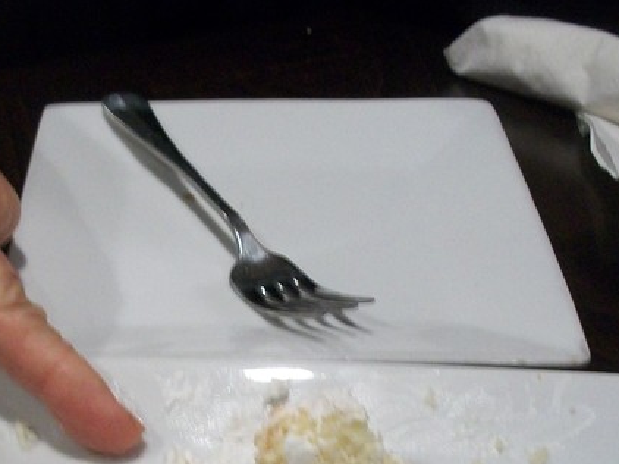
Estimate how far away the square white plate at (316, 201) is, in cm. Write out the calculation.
Endpoints: (16, 230), (546, 230)
Actual size ≈ 20.1 cm
Size in the image = 546 - 16 = 530 px
Focal length ≈ 1230 px
Distance = focal length · actual size / size in the image = 1230 · 20.1 / 530 = 46.6 cm
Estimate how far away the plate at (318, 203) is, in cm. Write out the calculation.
Endpoints: (16, 225), (548, 237)
Actual size ≈ 20.2 cm
Size in the image = √((548 - 16)² + (237 - 225)²) = 532 px
Distance = focal length · actual size / size in the image = 1230 · 20.2 / 532 = 46.7 cm
